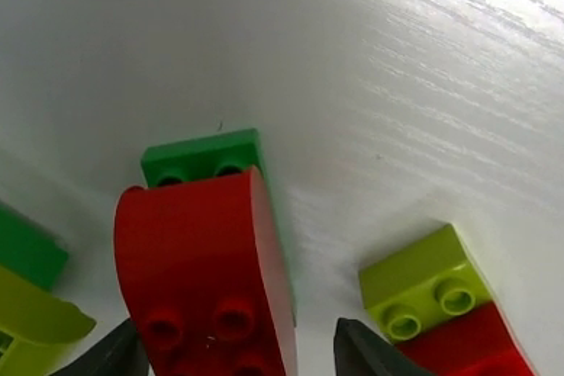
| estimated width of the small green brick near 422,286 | 30 millimetres. |
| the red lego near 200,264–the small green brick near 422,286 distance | 66 millimetres. |
